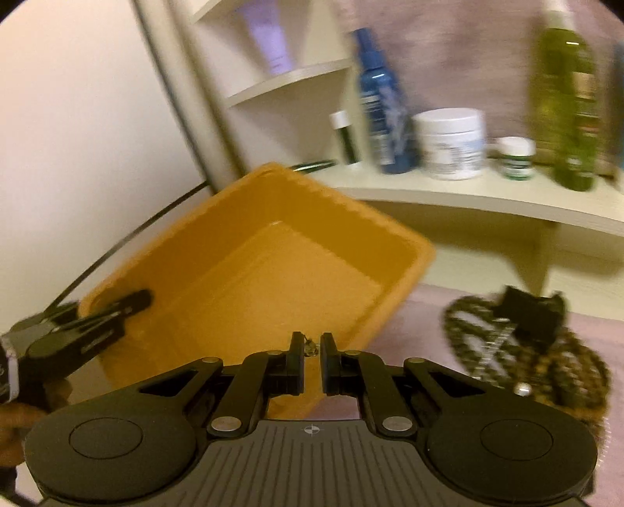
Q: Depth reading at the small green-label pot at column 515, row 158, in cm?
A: about 19.2 cm
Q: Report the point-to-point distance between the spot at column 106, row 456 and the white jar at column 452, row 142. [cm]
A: about 27.8 cm
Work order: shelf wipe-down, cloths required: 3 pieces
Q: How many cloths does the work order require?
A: The work order requires 3 pieces.
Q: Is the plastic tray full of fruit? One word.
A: No
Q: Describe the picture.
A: A gripper reaches toward an orange-yellow plastic tray, with another gripper at the left, toiletries on cream shelves behind and a dark beaded bundle at the right.
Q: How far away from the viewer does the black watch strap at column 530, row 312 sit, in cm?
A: about 16.8 cm
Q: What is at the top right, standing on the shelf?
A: A green bottle.
